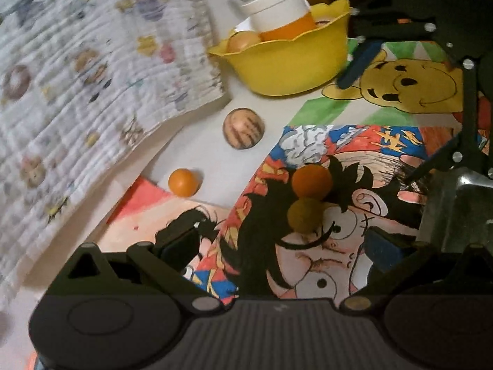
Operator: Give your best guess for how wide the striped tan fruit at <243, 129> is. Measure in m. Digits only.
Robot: 0.048
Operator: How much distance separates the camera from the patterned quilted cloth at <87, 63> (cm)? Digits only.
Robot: 20.2
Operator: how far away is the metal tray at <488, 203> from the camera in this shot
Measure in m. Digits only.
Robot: 0.154
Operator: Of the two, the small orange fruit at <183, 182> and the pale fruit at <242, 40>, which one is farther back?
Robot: pale fruit
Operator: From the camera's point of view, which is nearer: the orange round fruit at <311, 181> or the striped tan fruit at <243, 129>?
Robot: orange round fruit
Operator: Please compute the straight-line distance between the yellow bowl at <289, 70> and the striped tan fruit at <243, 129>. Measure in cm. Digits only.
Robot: 9.9
